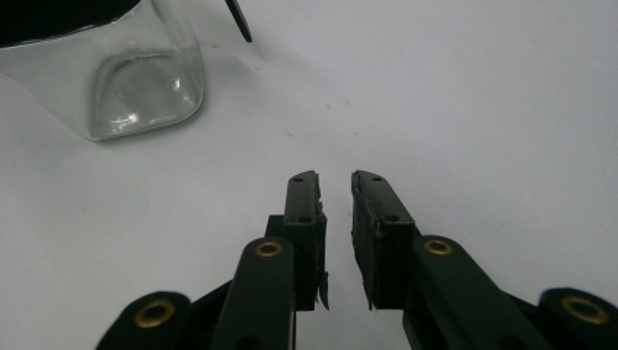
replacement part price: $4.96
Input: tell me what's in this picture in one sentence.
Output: a black two-fingered gripper points at a plain white surface, with a clear, dark-topped container in the corner and the tip of something thin and dark beside it.
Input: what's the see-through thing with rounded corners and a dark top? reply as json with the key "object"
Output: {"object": "glass container"}
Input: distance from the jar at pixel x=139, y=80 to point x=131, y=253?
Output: Looks like 107 millimeters.
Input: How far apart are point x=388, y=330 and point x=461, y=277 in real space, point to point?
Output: My estimate is 73 millimeters.
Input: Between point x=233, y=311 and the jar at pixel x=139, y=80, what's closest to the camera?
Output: Point x=233, y=311, it seems.
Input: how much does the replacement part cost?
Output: $4.96
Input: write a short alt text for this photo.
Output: an open black gripper over a white surface, with a clear container at the upper left.
